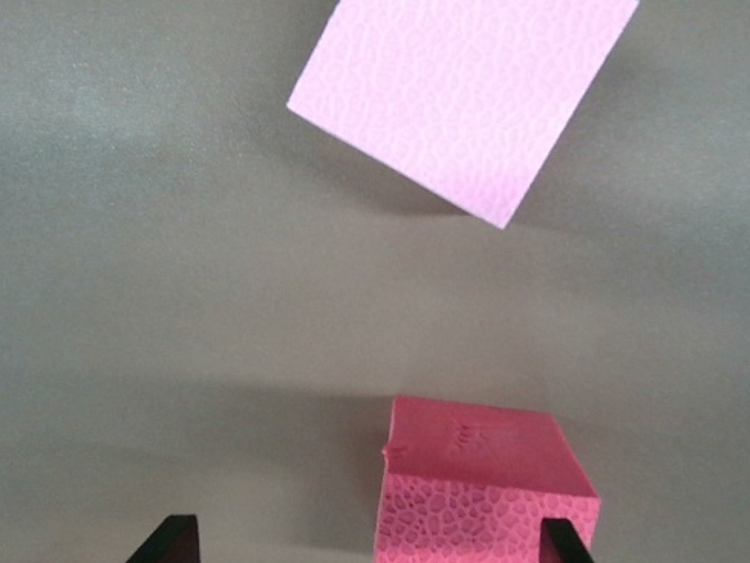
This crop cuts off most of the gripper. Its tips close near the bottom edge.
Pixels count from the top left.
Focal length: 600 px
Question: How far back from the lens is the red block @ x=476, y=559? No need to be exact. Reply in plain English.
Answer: Seen from the camera, the red block @ x=476, y=559 lies at a depth of 17 centimeters.

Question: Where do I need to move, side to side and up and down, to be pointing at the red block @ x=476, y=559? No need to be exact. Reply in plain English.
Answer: In the plane normal to the approach direction, the tool must move to align with the red block @ x=476, y=559 by 3 centimeters to the right and 0 centimeters down.

